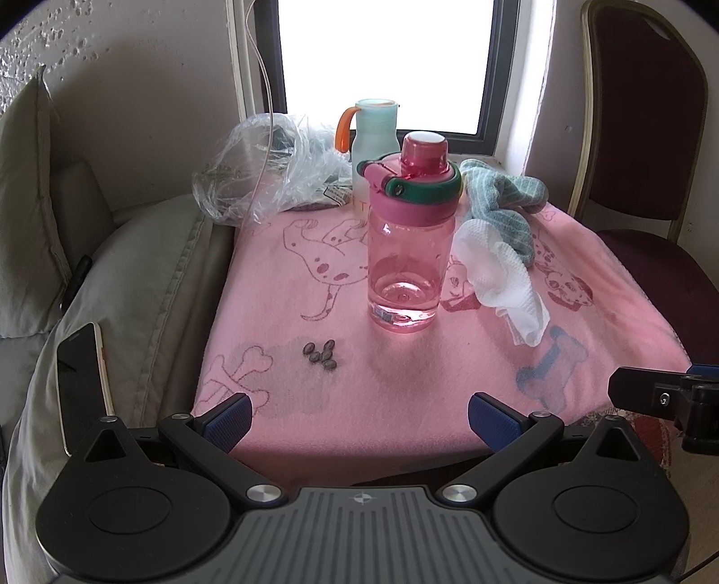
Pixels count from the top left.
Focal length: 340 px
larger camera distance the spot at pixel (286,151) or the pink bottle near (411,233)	The spot at pixel (286,151)
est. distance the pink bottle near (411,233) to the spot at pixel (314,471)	214 mm
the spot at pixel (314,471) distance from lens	264 mm
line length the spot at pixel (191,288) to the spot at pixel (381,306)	265 mm
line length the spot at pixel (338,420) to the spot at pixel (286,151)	350 mm
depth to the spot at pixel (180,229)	417 mm
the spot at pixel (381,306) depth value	312 mm
